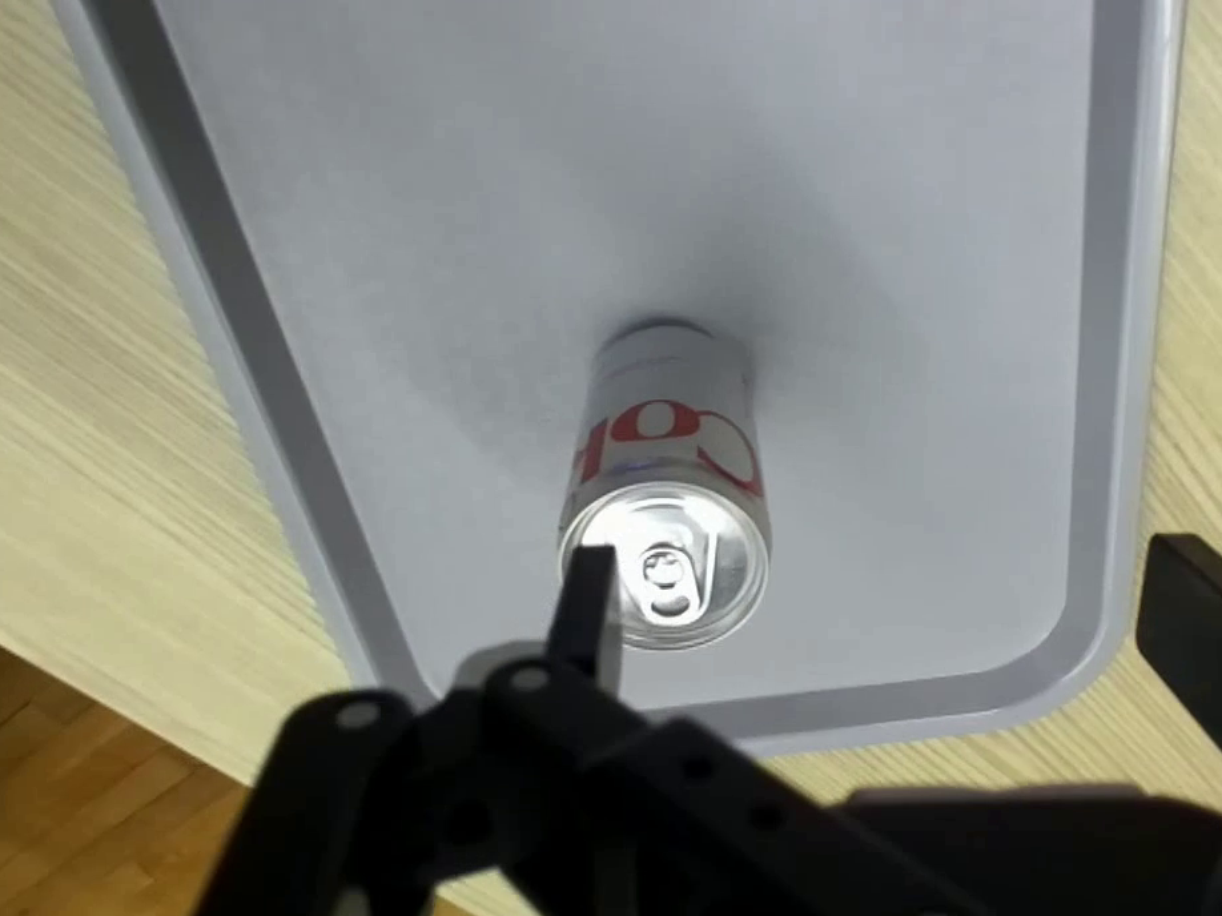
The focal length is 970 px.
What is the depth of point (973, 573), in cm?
38.0
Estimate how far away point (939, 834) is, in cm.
8.9
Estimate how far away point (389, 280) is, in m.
0.317
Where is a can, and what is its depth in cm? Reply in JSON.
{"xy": [670, 425], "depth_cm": 25.7}
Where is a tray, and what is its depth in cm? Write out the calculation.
Location: (928, 333)
Opposite edges: (217, 378), (1148, 378)
Span in the image = 1148 - 217 = 931 px
Real span: about 30.6 cm
Depth = focal length * real span / span in the image = 970 * 30.6 / 931 = 31.9 cm
